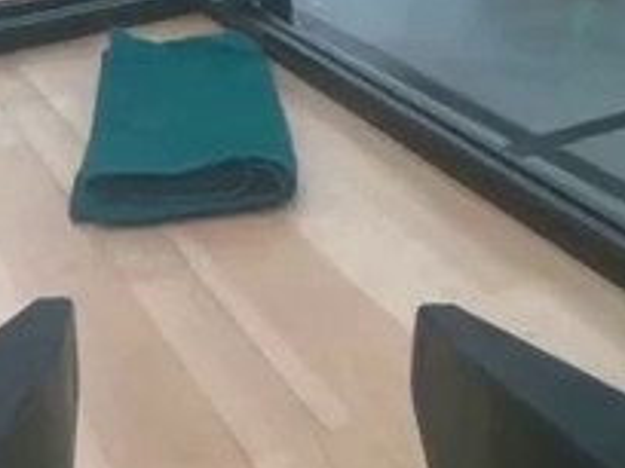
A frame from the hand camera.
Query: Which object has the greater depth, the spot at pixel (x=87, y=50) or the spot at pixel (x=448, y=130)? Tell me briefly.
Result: My answer is the spot at pixel (x=87, y=50).
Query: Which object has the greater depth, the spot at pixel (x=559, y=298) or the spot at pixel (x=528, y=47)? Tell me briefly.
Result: My answer is the spot at pixel (x=528, y=47).
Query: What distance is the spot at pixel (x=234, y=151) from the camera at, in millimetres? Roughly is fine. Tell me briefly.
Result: Maybe 544 millimetres.
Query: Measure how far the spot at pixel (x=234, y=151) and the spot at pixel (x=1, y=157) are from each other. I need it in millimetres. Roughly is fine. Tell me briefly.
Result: About 155 millimetres.
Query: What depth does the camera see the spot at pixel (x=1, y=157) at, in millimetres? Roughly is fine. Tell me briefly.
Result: Somewhere near 591 millimetres.
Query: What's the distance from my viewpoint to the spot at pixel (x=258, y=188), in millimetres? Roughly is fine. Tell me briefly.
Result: I'd say 532 millimetres.
